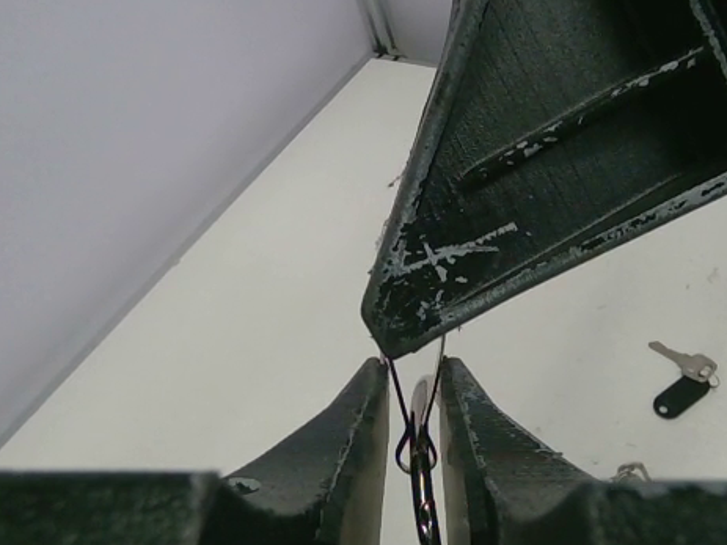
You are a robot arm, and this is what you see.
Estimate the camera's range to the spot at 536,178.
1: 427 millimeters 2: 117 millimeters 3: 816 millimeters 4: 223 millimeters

2: 117 millimeters

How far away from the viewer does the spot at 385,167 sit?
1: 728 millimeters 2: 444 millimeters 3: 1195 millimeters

1: 728 millimeters

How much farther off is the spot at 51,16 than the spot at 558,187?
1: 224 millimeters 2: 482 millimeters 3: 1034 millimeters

2: 482 millimeters

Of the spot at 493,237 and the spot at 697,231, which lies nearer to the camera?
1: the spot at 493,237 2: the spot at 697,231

1: the spot at 493,237

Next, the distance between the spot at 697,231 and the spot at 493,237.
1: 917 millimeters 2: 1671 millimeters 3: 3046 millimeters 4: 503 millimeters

4: 503 millimeters

